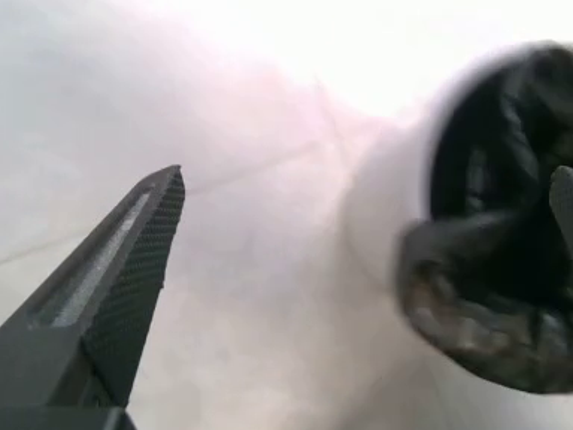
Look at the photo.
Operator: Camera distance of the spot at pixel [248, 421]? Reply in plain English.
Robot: Close to 509 mm.
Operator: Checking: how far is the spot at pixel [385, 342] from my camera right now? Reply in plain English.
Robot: Its depth is about 546 mm.
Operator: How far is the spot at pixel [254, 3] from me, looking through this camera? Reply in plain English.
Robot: 523 mm.
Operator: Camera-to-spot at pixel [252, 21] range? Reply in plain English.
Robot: That's 522 mm.
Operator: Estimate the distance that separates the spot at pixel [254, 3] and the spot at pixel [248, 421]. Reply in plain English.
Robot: Best guess: 440 mm.
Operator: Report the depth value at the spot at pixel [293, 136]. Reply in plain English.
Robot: Approximately 517 mm.
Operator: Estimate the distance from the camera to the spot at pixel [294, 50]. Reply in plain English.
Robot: Around 522 mm.
